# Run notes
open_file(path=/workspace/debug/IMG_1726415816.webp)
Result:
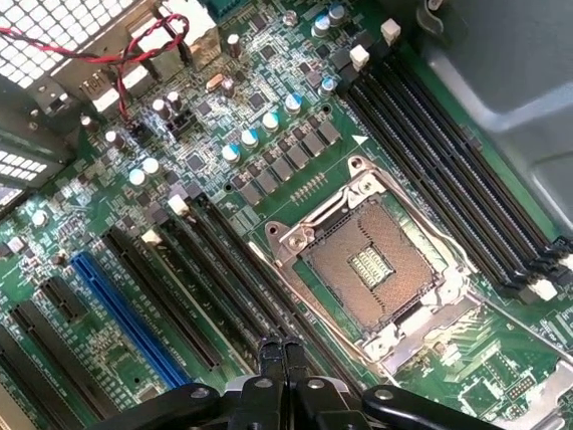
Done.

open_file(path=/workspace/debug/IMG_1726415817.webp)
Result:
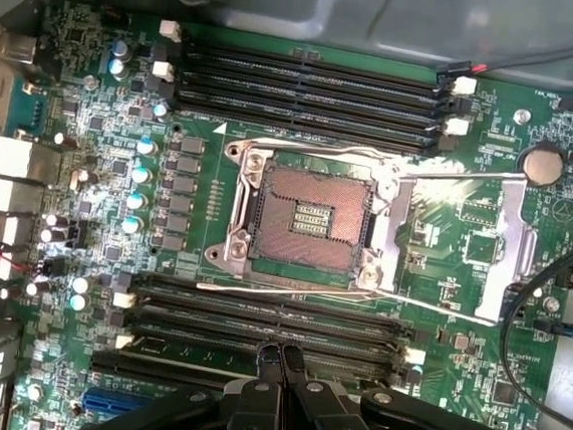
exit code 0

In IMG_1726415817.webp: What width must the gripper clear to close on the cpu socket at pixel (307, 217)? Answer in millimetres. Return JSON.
{"result_mm": 58}
